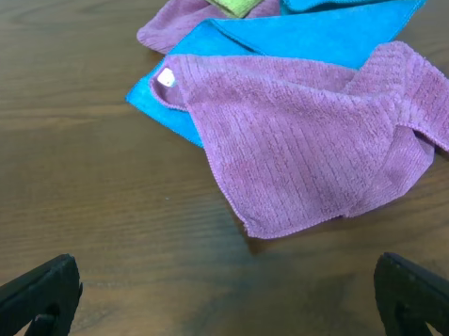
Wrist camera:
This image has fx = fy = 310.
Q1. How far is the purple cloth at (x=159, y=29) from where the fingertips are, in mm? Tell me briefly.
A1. Roughly 354 millimetres.

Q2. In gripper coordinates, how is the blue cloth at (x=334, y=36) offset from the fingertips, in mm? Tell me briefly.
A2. Travel 110 millimetres right, 63 millimetres up and 256 millimetres forward.

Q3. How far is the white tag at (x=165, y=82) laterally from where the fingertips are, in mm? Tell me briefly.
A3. I'd say 57 millimetres left.

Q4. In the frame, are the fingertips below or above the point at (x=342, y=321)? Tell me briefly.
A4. In the frame, the fingertips are above the point at (x=342, y=321).

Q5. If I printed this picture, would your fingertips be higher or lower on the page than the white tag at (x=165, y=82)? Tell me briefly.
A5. In the picture, the fingertips appear lower than the white tag at (x=165, y=82).

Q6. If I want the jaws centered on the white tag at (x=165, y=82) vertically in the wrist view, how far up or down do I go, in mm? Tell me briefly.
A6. You need 22 millimetres up.

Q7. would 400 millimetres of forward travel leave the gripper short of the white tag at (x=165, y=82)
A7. No

